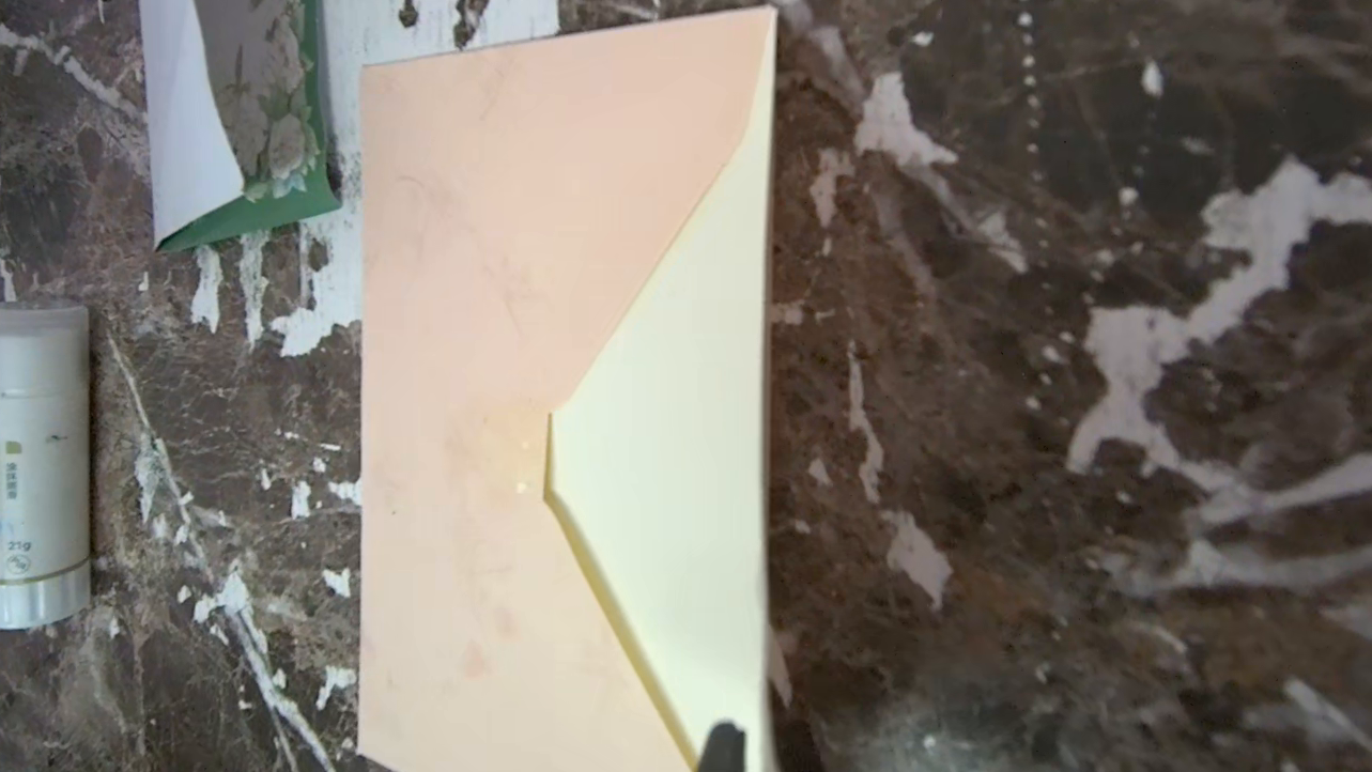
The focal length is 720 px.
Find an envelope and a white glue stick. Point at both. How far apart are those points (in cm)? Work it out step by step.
Envelope: pixel (564, 168), depth ≈ 14.7 cm
White glue stick: pixel (29, 346), depth ≈ 22.3 cm
Offset in the image plane ≈ 19.1 cm
Depth offset = 22.3 - 14.7 = 7.6 cm
Straight-line distance = sqrt(offset in the image plane^2 + depth offset^2) = sqrt(19.1^2 + 7.6^2) = 20.6 cm
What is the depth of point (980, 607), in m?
0.114
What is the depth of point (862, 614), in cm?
12.3
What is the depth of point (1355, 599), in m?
0.093
